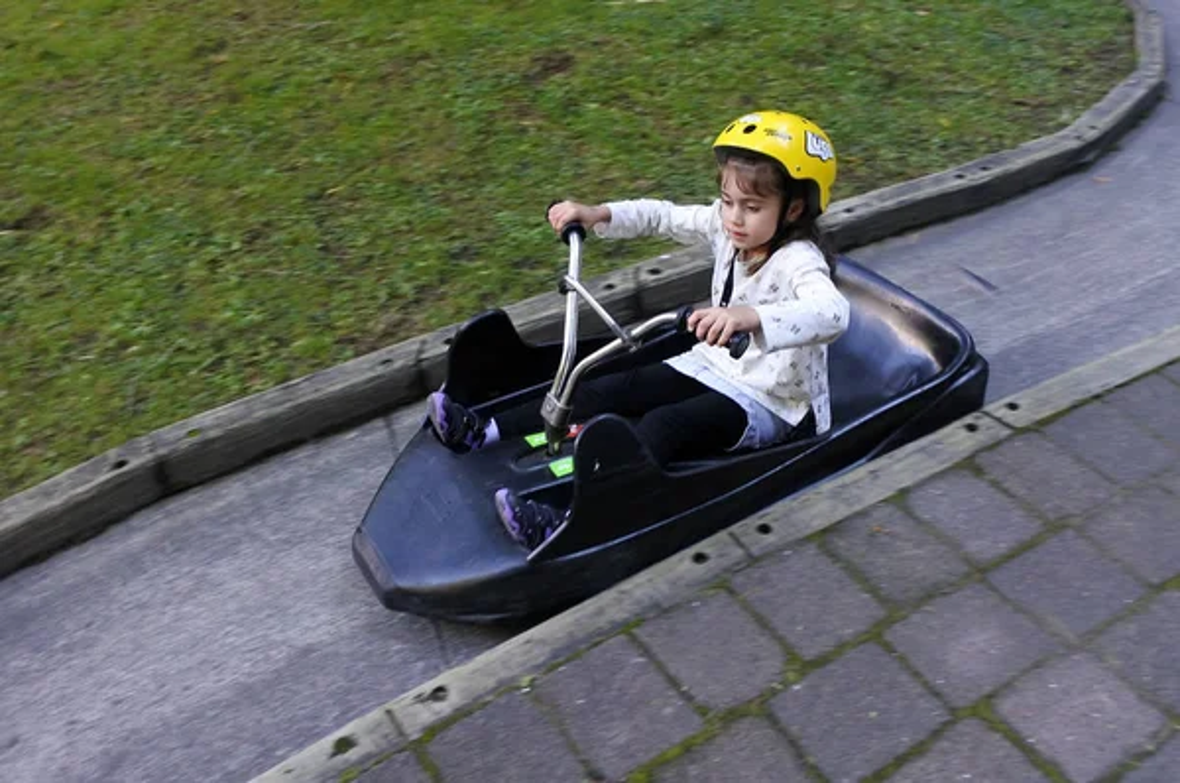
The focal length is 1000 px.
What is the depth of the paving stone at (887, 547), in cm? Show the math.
Opposite edges: (825, 536), (967, 570)
True span ≈ 36.6 cm
Span in pixels = √((967 - 825)² + (570 - 536)²) = 146 px
Depth = focal length · true span / span in pixels = 1000 · 36.6 / 146 = 250.7 cm
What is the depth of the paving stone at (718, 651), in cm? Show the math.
Opposite edges: (675, 610), (754, 697)
True span ≈ 27.1 cm
Span in pixels = √((754 - 675)² + (697 - 610)²) = 118 px
Depth = focal length · true span / span in pixels = 1000 · 27.1 / 118 = 229.7 cm
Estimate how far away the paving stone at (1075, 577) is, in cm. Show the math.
Opposite edges: (990, 577), (1142, 591)
True span ≈ 36.9 cm
Span in pixels = √((1142 - 990)² + (591 - 577)²) = 153 px
Depth = focal length · true span / span in pixels = 1000 · 36.9 / 153 = 241.2 cm
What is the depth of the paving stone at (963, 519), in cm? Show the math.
Opposite edges: (930, 482), (1015, 546)
True span ≈ 27.9 cm
Span in pixels = √((1015 - 930)² + (546 - 482)²) = 106 px
Depth = focal length · true span / span in pixels = 1000 · 27.9 / 106 = 263.2 cm
